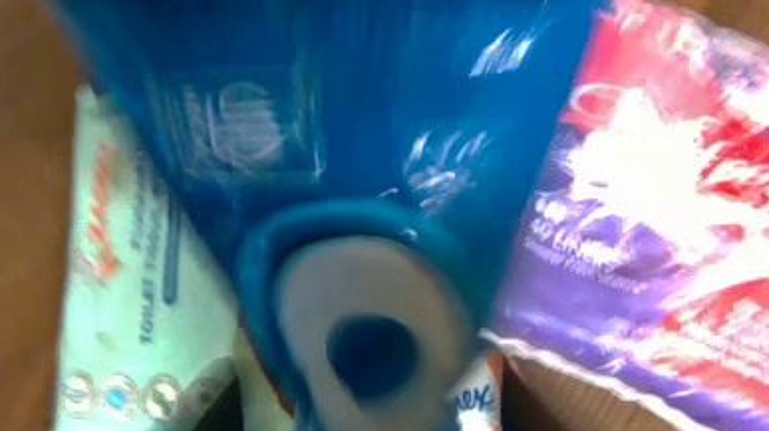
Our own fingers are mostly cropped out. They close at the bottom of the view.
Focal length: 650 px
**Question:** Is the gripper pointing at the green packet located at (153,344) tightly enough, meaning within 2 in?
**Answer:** No

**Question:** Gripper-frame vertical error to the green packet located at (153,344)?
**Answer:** Down by 2.7 in

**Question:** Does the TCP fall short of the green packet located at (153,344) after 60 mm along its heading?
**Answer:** Yes

